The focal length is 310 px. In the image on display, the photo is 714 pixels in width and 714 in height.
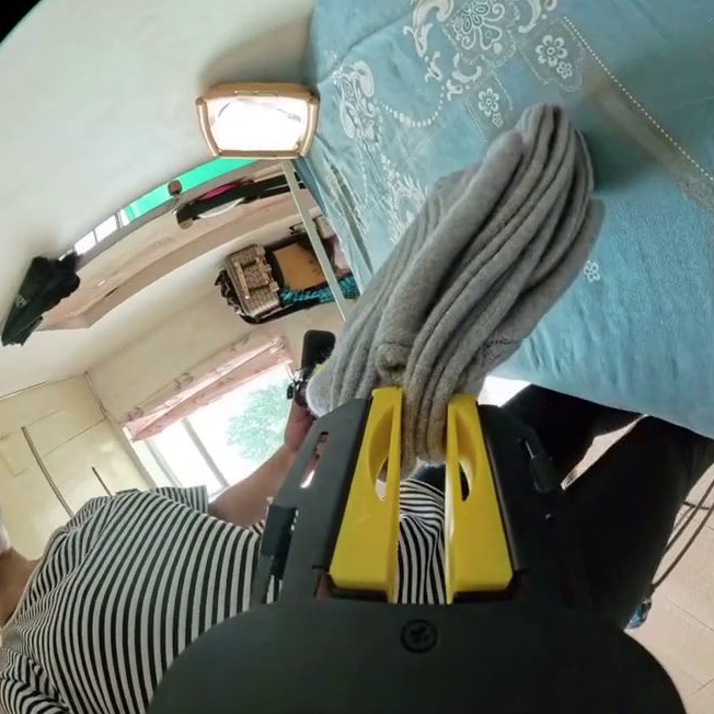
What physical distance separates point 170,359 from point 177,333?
0.30m

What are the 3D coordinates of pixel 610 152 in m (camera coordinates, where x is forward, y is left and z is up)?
(0.185, -0.217, 0.203)

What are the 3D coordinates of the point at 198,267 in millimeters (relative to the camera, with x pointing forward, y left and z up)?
(2444, 1358, 770)

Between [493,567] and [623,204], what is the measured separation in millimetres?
324

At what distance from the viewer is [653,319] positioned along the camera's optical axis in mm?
206

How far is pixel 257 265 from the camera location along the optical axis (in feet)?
8.23

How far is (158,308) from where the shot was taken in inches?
110.87

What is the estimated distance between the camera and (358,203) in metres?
0.88

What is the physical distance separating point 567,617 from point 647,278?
1.034ft

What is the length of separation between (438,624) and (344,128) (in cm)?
96.2

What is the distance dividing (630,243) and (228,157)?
1327 millimetres

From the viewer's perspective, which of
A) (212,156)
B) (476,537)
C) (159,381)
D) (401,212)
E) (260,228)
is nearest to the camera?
(476,537)

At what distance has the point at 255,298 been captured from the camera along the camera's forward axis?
2.53m

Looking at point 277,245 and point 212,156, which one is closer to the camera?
point 212,156

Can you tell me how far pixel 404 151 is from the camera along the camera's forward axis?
520 mm

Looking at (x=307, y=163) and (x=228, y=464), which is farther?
(x=228, y=464)

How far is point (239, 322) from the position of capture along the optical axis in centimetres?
334.9

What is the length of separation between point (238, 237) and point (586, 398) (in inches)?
94.42

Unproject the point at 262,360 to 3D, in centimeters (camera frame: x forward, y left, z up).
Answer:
(342.1, 107.0, -2.5)

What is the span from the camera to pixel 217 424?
3.60 meters

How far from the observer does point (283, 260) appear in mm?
2673

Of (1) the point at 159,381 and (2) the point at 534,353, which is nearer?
(2) the point at 534,353

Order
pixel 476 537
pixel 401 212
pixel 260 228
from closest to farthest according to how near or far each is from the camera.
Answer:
pixel 476 537, pixel 401 212, pixel 260 228
